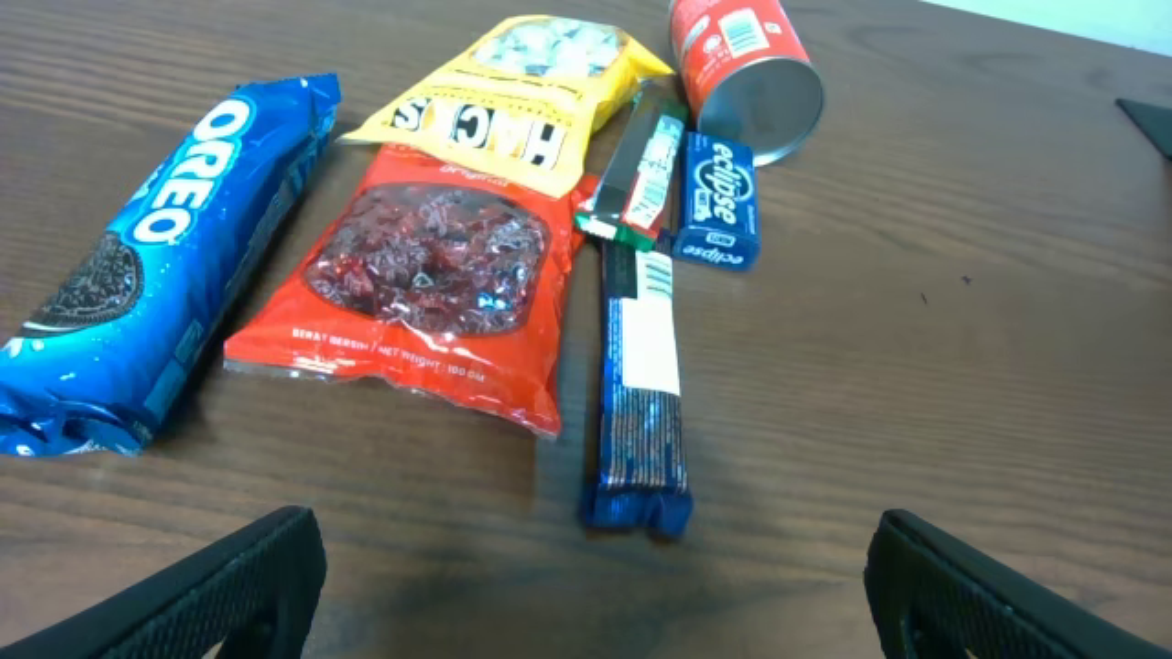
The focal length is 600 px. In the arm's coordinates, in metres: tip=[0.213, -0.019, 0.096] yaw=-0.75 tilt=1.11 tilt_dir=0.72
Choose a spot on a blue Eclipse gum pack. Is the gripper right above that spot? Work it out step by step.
Blue Eclipse gum pack: pixel (718, 240)
Where the gripper would land: (514, 650)
Error right in the picture: about 0.079 m
Error up in the picture: about 0.171 m
Picture right, in the arm's axes = (cos(yaw), sin(yaw)) = (cos(-0.75), sin(-0.75)) = (0.732, -0.682)
Picture up, in the arm's axes = (-sin(yaw), cos(yaw)) = (0.682, 0.732)
Move = error right * picture right + error up * picture up = 0.079 * (0.732, -0.682) + 0.171 * (0.682, 0.732) = (0.174, 0.071) m
Target = tip + move = (0.213, -0.019) + (0.174, 0.071) = (0.387, 0.052) m
Length of the move = sqrt(0.174^2 + 0.071^2) = 0.188 m
Lined up (within 0.02 m)? 0.188 >= 0.02, so no
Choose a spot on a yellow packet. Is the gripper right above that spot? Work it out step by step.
Yellow packet: pixel (502, 112)
Where the gripper would land: (514, 650)
Error right in the picture: about -0.028 m
Error up in the picture: about 0.217 m
Picture right, in the arm's axes = (cos(yaw), sin(yaw)) = (cos(-0.75), sin(-0.75)) = (0.732, -0.682)
Picture up, in the arm's axes = (-sin(yaw), cos(yaw)) = (0.682, 0.732)
Move = error right * picture right + error up * picture up = -0.028 * (0.732, -0.682) + 0.217 * (0.682, 0.732) = (0.127, 0.178) m
Target = tip + move = (0.213, -0.019) + (0.127, 0.178) = (0.340, 0.159) m
Length of the move = sqrt(0.127^2 + 0.178^2) = 0.219 m
Lined up (within 0.02 m)? 0.219 >= 0.02, so no
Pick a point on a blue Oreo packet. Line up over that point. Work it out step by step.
Blue Oreo packet: pixel (103, 350)
Where the gripper would land: (514, 650)
Error right in the picture: about -0.129 m
Error up in the picture: about 0.066 m
Picture right, in the arm's axes = (cos(yaw), sin(yaw)) = (cos(-0.75), sin(-0.75)) = (0.732, -0.682)
Picture up, in the arm's axes = (-sin(yaw), cos(yaw)) = (0.682, 0.732)
Move = error right * picture right + error up * picture up = -0.129 * (0.732, -0.682) + 0.066 * (0.682, 0.732) = (-0.049, 0.136) m
Target = tip + move = (0.213, -0.019) + (-0.049, 0.136) = (0.164, 0.117) m
Length of the move = sqrt((-0.049)^2 + 0.136^2) = 0.145 m
Lined up to begin with (within 0.02 m)? 0.145 >= 0.02, so no
